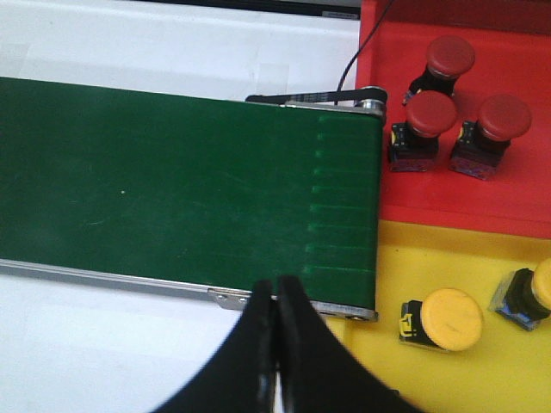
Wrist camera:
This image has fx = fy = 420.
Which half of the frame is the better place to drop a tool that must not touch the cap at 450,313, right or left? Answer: Left
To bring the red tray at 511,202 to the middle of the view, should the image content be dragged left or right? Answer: Left
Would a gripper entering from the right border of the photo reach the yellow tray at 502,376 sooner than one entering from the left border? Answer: Yes
